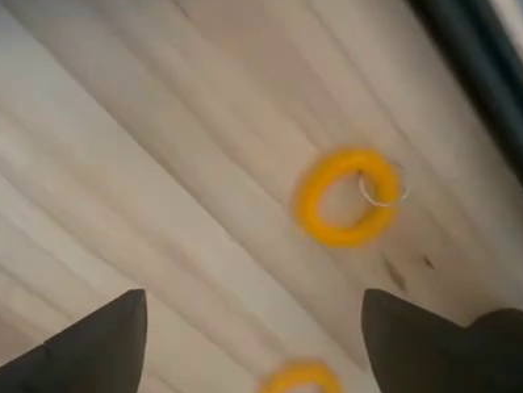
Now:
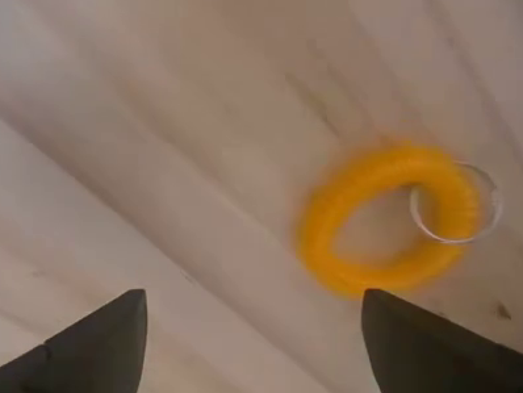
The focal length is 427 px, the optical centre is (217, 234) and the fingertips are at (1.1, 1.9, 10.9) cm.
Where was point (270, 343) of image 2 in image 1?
[277, 284]
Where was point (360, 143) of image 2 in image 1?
[327, 146]
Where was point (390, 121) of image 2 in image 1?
[343, 133]
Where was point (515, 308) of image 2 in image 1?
[435, 260]
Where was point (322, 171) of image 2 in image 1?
[306, 163]
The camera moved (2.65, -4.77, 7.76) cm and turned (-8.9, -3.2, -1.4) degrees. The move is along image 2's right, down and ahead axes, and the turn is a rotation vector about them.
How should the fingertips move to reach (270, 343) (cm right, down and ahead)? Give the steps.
In image 1: (277, 284)
Lens distortion: small
Corrected for the turn = (277, 284) rotated by (8.9, 3.2, 1.4) degrees = (301, 219)
Disparity in y = 219 - 343 = -124 px
Pixels from centre = 219 - 234 = -15 px
Depth = (focal length * move down - pixels from centre * move ahead) / disparity = (427 * (-4.77) - (-15) * 7.76) / (-124) = (-2036.79 - (-116.4)) / (-124) = -1920.39 / (-124) = 15.5 cm
Right of the camera = (x - centre x) * depth / focal length = (270 - 217) * 15.5 / 427 = 1.9 cm
Down from the camera = (y - centre y) * depth / focal length = (343 - 234) * 15.5 / 427 = 4.0 cm
From the fingertips = (right, down, depth) - fingertips = (1.9, 4.0, 15.5) - (1.1, 1.9, 10.9) = (0.8, 2.1, 4.6) cm
Would the fingertips close on that exact spot? no
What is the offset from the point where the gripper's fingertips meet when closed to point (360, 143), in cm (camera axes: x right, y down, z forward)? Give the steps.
In image 1: (327, 146)
Lens distortion: small
Corrected for the turn = (327, 146) rotated by (8.9, 3.2, 1.4) degrees = (362, 75)
Disparity in y = 75 - 143 = -68 px
Pixels from centre = 75 - 234 = -159 px
Depth = (focal length * move down - pixels from centre * move ahead) / disparity = (427 * (-4.77) - (-159) * 7.76) / (-68) = (-2036.79 - (-1233.84)) / (-68) = -802.95 / (-68) = 11.8 cm
Right of the camera = (x - centre x) * depth / focal length = (360 - 217) * 11.8 / 427 = 4.0 cm
Down from the camera = (y - centre y) * depth / focal length = (143 - 234) * 11.8 / 427 = -2.5 cm
From the fingertips = (right, down, depth) - fingertips = (4.0, -2.5, 11.8) - (1.1, 1.9, 10.9) = (2.9, -4.4, 0.9) cm
Would the fingertips close on that exact spot? no
